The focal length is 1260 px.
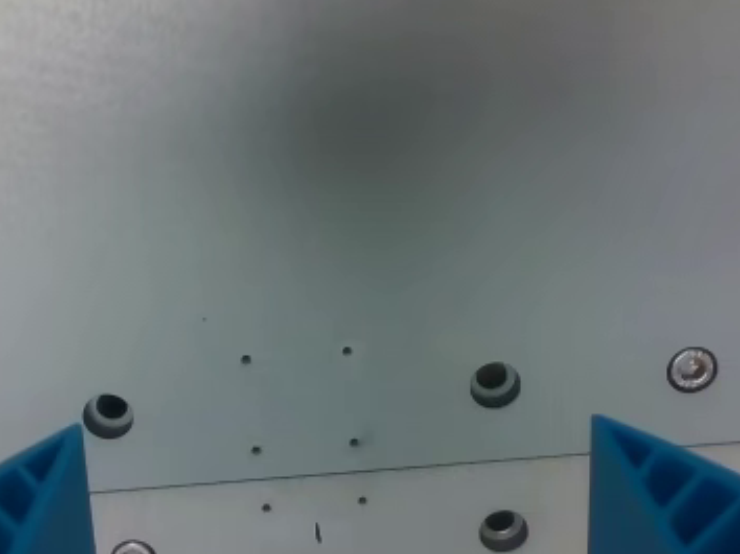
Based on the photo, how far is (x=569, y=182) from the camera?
437mm

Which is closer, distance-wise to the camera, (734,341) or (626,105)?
(626,105)

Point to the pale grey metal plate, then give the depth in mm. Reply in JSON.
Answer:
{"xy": [343, 120], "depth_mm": 427}

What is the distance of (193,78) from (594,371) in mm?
176

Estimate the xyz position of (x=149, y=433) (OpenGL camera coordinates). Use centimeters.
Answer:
(-8.1, -5.8, -46.0)

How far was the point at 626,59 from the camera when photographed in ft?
1.393

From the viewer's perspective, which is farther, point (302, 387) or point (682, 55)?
point (302, 387)

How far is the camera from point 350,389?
45.9 centimetres

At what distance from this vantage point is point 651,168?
437mm

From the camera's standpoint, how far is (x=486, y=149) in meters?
0.432

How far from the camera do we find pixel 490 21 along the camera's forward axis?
41.8 centimetres

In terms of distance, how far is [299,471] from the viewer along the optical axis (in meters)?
0.468

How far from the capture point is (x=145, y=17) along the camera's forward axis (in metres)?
0.413

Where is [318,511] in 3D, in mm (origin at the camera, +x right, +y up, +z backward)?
(-19, -89, -474)

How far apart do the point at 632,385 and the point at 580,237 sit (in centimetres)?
6.1

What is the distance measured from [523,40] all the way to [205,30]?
103 mm

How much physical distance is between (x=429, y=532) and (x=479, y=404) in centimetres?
5.6
